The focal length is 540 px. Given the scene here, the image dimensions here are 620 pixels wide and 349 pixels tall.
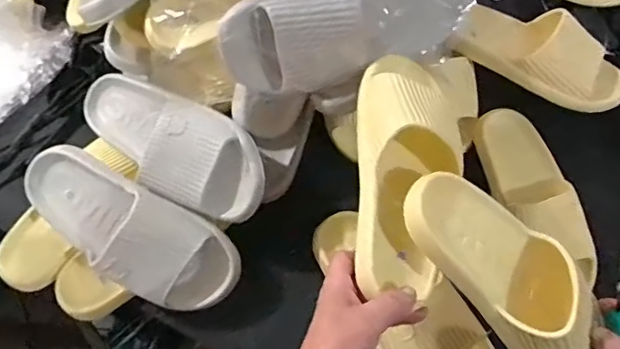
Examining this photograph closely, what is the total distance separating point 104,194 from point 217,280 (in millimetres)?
164

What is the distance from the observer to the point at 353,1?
49.3 cm

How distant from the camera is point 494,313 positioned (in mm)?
446

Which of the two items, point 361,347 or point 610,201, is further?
point 610,201

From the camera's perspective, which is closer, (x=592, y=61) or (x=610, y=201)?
(x=592, y=61)

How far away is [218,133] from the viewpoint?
598mm

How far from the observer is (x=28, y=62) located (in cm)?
79.6

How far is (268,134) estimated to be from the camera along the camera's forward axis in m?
0.62

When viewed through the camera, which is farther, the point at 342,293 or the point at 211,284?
the point at 211,284

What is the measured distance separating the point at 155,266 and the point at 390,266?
0.27 metres

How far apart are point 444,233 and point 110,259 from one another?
14.11 inches

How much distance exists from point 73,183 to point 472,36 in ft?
1.75

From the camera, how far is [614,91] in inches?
25.75

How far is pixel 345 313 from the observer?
423mm

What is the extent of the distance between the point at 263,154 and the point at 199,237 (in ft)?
0.47

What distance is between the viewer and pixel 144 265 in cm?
59.4

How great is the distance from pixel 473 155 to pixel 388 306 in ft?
1.10

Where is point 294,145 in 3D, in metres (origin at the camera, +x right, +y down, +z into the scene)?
(-0.018, -0.038, 0.686)

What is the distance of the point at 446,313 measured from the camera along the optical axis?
0.57 meters

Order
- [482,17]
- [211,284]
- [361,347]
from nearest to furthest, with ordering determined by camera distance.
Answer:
1. [361,347]
2. [211,284]
3. [482,17]

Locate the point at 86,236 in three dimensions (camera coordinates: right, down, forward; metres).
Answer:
(-0.253, 0.069, 0.632)

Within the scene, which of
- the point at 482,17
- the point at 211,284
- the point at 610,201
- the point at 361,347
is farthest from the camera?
the point at 610,201

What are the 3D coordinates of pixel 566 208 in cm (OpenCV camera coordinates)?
(29.9, 3.9, 61.7)
